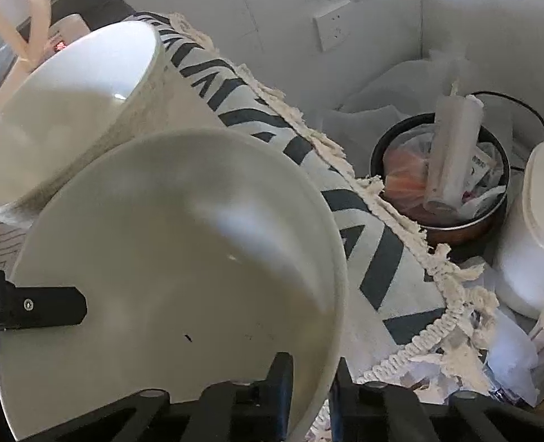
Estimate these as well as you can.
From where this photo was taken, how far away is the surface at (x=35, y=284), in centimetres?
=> It's 15.7 cm away.
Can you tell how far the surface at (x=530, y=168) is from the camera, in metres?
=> 0.479 m, roughly.
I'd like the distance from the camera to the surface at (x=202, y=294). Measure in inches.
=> Estimated at 7.2 in.
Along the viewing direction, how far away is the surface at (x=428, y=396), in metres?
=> 0.178 m from the camera.
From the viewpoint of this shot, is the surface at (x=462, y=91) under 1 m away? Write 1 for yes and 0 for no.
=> 1
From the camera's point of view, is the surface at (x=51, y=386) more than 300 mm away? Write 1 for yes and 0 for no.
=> 0
